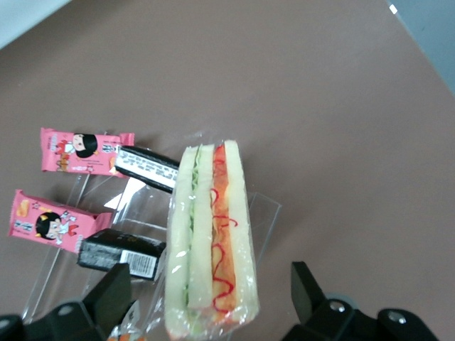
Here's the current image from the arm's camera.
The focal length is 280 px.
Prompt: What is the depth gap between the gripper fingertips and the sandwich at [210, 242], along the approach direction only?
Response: 17 millimeters.

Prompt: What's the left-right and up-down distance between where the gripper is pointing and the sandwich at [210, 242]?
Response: Left 3 millimeters; up 6 millimeters.

